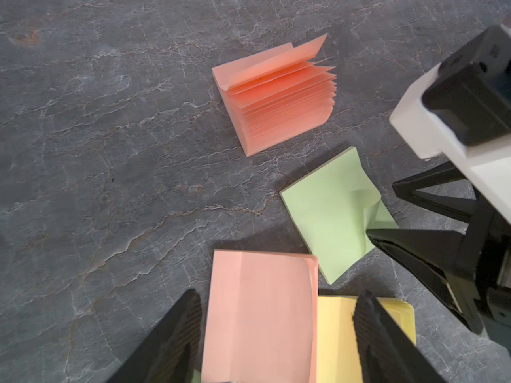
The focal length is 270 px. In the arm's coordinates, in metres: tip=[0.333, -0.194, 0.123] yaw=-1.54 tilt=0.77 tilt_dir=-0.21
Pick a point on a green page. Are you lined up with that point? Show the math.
Green page: at (334, 203)
Spot straight below the gripper: (242, 270)
Offset right in the picture ≈ 0.078 m
Offset up in the picture ≈ 0.046 m
Picture right, in the arm's axes = (cos(yaw), sin(yaw)) = (cos(-1.54), sin(-1.54)) = (0.031, -1.000)
Picture up, in the arm's axes = (-sin(yaw), cos(yaw)) = (1.000, 0.031)
Move = offset right × picture right + offset up × picture up = 0.078 × (0.031, -1.000) + 0.046 × (1.000, 0.031) = (0.048, -0.077) m
New position = tip + move = (0.333, -0.194) + (0.048, -0.077) = (0.381, -0.271) m
Distance to move = √(0.048² + (-0.077)²) = 0.091 m
Lined up (within 0.02 m)? 0.091 ≥ 0.02, so no
